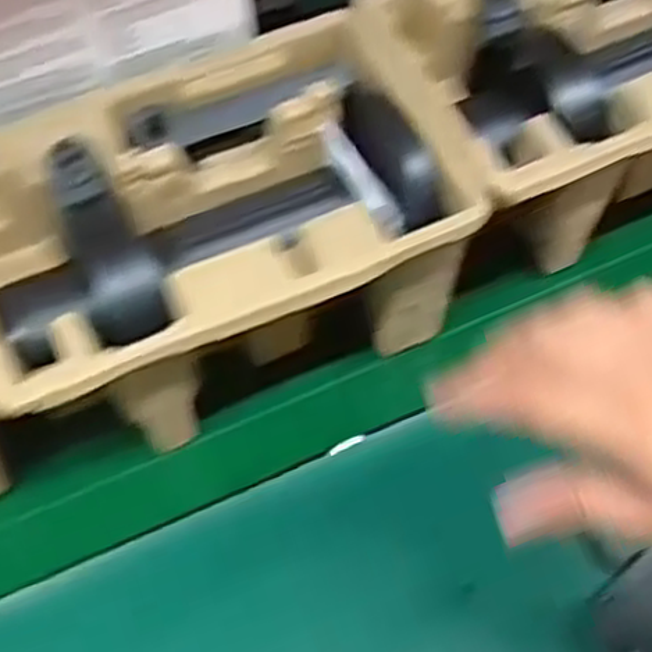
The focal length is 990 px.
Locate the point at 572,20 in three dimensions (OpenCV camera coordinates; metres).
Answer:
(0.126, -0.155, 0.525)

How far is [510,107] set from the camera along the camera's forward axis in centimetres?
53.8

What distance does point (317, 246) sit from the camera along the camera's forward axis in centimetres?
43.5

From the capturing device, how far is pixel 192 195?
0.480 metres

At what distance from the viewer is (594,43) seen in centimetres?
54.5

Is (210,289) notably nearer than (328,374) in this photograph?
Yes

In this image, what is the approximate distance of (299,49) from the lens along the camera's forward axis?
0.504m

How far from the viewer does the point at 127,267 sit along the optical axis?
0.432m

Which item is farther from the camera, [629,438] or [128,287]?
[128,287]

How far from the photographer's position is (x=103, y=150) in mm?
473

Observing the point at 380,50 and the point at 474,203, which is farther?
the point at 380,50

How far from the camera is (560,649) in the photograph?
430 mm

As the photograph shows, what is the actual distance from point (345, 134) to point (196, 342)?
0.473 feet

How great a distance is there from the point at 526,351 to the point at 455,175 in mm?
128

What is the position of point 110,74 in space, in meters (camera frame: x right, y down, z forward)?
(-0.106, -0.122, 0.505)

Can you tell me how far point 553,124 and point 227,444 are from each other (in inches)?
9.60

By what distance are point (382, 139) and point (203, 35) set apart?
109 millimetres

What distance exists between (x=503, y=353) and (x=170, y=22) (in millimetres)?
257

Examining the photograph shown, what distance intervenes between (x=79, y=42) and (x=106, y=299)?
0.450 ft

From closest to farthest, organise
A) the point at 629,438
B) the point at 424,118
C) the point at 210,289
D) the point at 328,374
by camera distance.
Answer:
the point at 629,438
the point at 210,289
the point at 424,118
the point at 328,374

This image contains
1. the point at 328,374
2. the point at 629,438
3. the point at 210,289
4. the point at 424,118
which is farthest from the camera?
the point at 328,374

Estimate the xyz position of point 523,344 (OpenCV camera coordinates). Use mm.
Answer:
(69, 7, 348)

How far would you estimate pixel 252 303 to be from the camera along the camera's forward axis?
418 mm
